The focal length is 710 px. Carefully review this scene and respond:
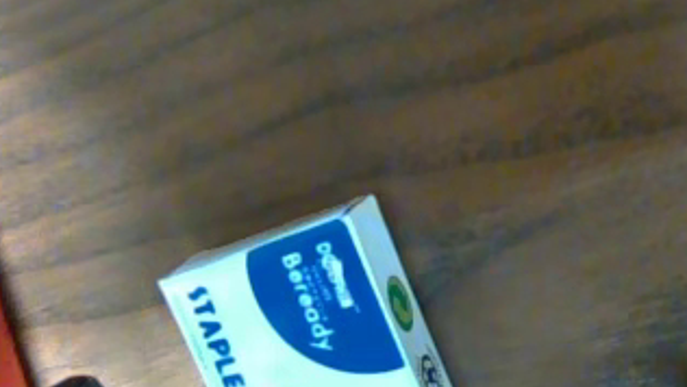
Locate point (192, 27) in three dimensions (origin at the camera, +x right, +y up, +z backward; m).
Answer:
(-0.022, 0.024, -0.104)

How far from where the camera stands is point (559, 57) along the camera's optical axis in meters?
0.090

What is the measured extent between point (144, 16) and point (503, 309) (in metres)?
0.067

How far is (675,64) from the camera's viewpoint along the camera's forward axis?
85 millimetres

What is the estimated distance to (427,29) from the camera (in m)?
0.094

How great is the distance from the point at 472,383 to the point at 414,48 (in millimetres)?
49

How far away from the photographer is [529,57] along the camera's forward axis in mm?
91

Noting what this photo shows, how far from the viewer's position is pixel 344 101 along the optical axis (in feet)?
0.327

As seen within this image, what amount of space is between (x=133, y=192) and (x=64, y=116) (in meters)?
0.016

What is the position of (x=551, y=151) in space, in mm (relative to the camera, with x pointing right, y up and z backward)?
(28, 6, -92)

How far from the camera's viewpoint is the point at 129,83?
109 millimetres

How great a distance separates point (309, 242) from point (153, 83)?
0.126 ft

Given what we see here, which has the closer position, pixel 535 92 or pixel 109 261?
pixel 535 92

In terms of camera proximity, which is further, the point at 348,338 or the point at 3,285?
the point at 3,285

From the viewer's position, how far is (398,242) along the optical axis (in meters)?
0.102

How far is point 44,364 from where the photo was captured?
0.412 feet

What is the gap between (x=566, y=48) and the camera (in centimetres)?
8.9

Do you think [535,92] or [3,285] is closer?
[535,92]

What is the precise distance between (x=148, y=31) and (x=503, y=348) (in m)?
0.069

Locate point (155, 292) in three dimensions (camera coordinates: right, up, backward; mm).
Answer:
(-29, -16, -116)
